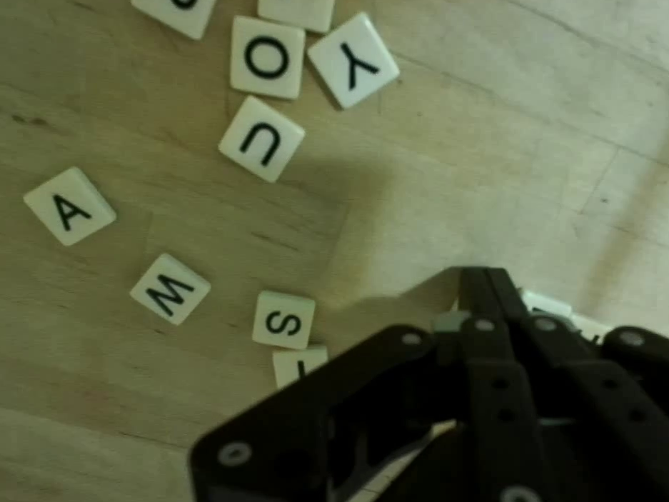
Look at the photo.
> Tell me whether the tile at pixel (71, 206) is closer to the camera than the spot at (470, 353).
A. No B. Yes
A. No
